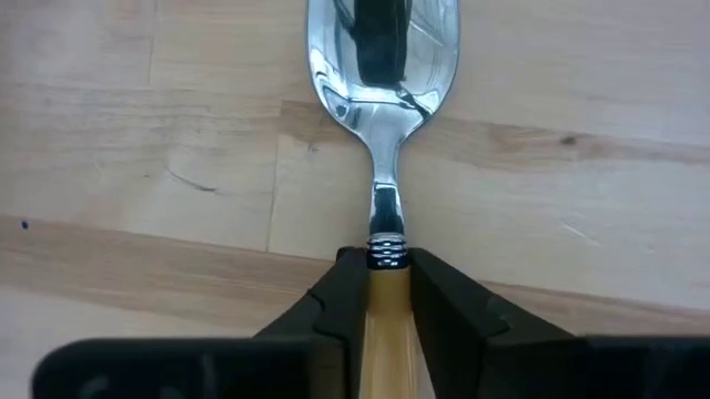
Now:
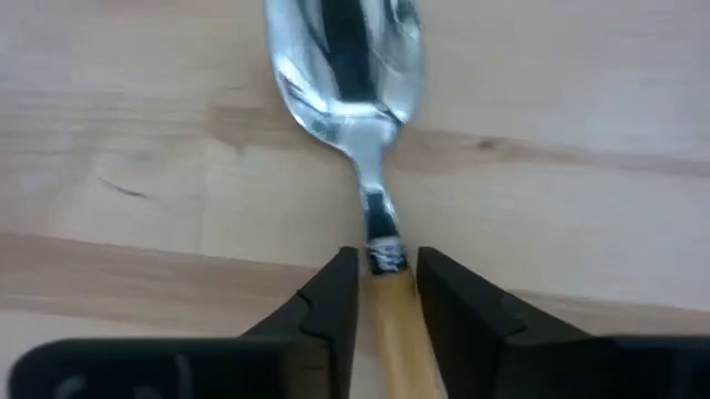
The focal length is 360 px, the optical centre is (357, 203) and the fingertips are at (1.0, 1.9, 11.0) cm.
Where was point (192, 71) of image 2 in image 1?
[266, 67]
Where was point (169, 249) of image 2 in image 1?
[233, 245]
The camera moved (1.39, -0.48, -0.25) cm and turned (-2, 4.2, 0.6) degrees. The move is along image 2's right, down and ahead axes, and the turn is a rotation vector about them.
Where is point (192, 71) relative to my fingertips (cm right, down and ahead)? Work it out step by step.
In image 1: (266, 67)
Lens distortion: small
Corrected for the turn = (266, 67) rotated by (2, -4.2, -0.6) degrees = (234, 50)
Disparity in x = 234 - 192 = 42 px
Pixels from centre = 234 - 357 = -123 px
Depth = (focal length * move right - pixels from centre * move ahead) / disparity = (360 * 1.39 - (-123) * (-0.25)) / 42 = (500.4 - 30.75) / 42 = 469.65 / 42 = 11.2 cm
Right of the camera = (x - centre x) * depth / focal length = (192 - 357) * 11.2 / 360 = -5.1 cm
Down from the camera = (y - centre y) * depth / focal length = (71 - 203) * 11.2 / 360 = -4.1 cm
Offset = (right, down, depth) - fingertips = (-5.1, -4.1, 11.2) - (1.0, 1.9, 11.0) = (-6.1, -6.0, 0.2) cm
Between the fingers? no
